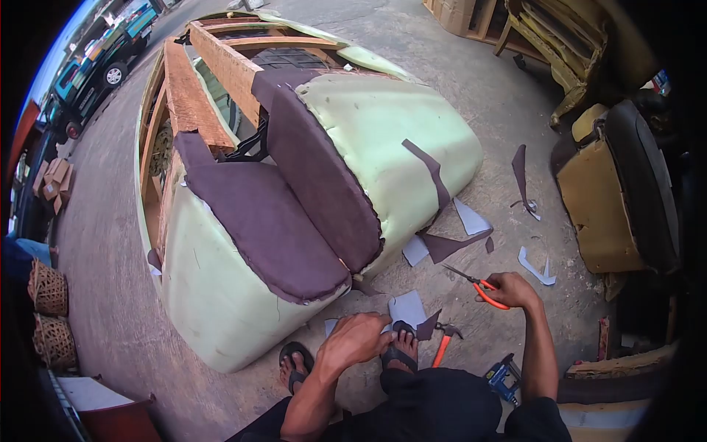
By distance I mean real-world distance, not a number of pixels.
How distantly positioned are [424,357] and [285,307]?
49.7 centimetres

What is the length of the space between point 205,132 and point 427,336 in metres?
0.743

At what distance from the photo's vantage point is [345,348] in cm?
30.1

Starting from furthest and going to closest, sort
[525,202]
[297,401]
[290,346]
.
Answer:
[525,202], [290,346], [297,401]

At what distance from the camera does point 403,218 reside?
0.314 m

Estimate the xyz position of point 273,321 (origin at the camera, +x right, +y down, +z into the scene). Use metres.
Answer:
(-0.111, 0.136, 0.290)

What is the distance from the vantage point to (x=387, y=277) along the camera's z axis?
24.58 inches

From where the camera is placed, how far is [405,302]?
60.4cm

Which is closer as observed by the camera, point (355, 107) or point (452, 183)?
point (355, 107)

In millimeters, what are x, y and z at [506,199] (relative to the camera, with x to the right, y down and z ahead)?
(544, -95, 648)

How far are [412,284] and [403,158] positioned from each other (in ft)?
1.333

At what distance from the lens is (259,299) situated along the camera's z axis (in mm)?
267

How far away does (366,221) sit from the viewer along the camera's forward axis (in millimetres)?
288

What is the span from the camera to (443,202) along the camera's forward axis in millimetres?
390

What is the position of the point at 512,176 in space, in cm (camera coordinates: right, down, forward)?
(60.0, -18.6, 66.6)

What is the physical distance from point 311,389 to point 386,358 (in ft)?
0.989

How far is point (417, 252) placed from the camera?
62.6 cm

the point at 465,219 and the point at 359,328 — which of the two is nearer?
the point at 359,328

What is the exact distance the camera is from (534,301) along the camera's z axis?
1.012 feet

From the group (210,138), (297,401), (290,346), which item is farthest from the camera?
(290,346)

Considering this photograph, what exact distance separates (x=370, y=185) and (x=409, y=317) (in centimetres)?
45.4

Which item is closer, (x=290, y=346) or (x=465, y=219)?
(x=290, y=346)

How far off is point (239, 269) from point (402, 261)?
47.4cm
